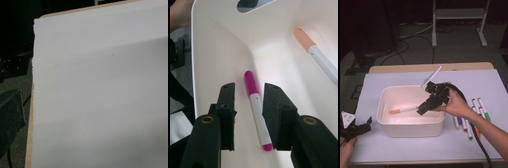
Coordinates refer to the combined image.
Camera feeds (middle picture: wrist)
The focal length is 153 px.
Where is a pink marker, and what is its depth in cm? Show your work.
Pixel: (256, 108)
Edge pixels: (247, 70), (268, 151)
Size in the image = sqrt((268 - 247)**2 + (151 - 70)**2) = 84 px
Physical size ~ 13.5 cm
Distance = focal length * physical size / size in the image = 153 * 13.5 / 84 = 24.6 cm
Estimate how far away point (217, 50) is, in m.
0.216
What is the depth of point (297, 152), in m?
0.071
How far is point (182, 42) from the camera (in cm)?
143.3
